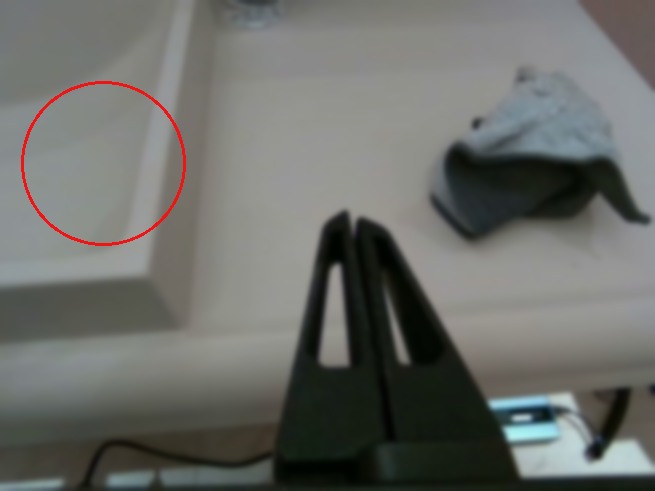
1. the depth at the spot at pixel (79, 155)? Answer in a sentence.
It's roughly 36.3 centimeters from the lens.
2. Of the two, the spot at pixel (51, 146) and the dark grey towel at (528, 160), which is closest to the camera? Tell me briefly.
Looks like the dark grey towel at (528, 160).
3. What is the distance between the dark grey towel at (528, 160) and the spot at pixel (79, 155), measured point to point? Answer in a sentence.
That's roughly 34.4 centimeters.
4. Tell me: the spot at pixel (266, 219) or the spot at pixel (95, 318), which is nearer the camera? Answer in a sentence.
The spot at pixel (95, 318) is nearer the lens.
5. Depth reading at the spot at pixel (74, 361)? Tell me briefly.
22.9 centimeters from the camera.
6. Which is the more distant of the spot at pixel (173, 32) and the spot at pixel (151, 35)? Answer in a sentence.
I think the spot at pixel (151, 35).
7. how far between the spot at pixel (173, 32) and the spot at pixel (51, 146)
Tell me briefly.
Best guess: 16.5 centimeters.
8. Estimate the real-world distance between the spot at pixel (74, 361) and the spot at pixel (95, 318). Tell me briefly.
Around 2.9 centimeters.
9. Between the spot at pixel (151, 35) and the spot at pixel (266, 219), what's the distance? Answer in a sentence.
I'd say 24.3 centimeters.
